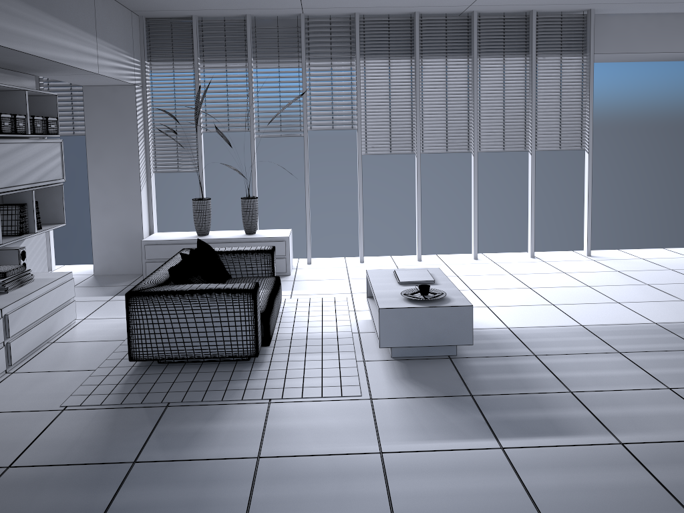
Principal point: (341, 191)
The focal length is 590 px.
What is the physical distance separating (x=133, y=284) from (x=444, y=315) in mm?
3859

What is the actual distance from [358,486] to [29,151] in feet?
12.8

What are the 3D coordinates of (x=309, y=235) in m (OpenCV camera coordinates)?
(-0.40, 0.55, 7.30)

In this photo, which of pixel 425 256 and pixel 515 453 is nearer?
pixel 515 453

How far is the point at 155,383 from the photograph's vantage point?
379 cm

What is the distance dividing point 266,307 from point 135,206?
322 cm

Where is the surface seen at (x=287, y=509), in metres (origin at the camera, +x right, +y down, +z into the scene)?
(-0.23, 1.34, 2.47)

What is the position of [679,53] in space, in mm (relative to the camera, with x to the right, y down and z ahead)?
(4380, -1789, 7637)

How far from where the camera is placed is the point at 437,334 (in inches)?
160

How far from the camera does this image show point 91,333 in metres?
4.84

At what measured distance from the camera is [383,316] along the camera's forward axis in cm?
403

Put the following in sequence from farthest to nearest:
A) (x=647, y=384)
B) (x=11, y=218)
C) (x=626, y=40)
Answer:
(x=626, y=40), (x=11, y=218), (x=647, y=384)

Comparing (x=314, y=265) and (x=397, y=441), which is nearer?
(x=397, y=441)

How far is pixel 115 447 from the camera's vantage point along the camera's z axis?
3017mm

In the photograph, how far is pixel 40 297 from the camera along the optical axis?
177 inches

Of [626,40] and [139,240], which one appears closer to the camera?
[139,240]

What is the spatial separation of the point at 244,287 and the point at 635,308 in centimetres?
347

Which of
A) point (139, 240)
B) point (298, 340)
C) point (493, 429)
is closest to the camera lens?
point (493, 429)

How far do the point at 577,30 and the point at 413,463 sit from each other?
241 inches

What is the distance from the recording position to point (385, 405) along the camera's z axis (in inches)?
135

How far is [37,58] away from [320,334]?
10.1 feet

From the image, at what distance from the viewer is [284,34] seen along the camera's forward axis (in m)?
7.40

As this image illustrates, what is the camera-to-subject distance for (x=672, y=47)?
298 inches
